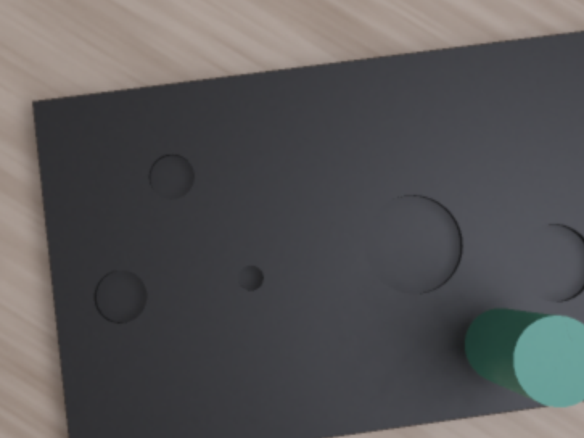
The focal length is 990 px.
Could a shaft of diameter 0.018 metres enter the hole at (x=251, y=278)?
no
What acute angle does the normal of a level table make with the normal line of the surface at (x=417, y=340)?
0°
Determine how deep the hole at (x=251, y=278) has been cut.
0.006 metres
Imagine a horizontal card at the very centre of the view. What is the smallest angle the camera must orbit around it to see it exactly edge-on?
86°
